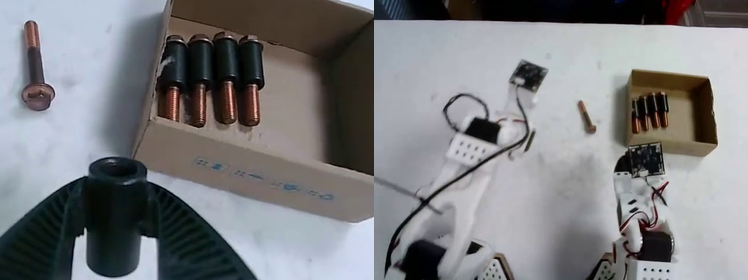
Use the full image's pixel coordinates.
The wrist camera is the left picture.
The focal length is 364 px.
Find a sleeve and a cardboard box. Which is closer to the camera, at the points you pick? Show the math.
Sleeve: pixel (113, 226), depth ~ 12.3 cm
Cardboard box: pixel (249, 177), depth ~ 20.7 cm
Comparison: 12.3 < 20.7
Closer to the camera: sleeve
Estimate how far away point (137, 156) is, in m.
0.213
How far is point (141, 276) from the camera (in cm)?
19.3
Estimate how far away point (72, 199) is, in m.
0.119
